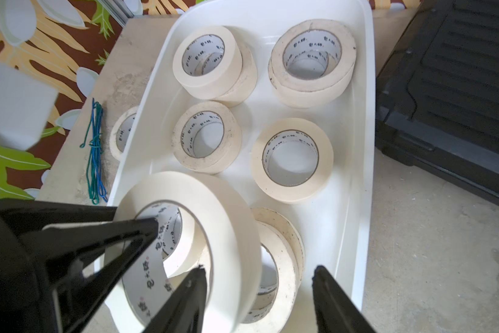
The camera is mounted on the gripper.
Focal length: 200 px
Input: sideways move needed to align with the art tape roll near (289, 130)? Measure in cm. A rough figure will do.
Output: right 5 cm
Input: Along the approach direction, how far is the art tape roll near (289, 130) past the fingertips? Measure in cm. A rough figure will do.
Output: 23 cm
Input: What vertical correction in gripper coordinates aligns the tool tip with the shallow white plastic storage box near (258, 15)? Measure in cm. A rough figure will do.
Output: up 14 cm
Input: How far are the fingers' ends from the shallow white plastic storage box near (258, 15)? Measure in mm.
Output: 393 mm
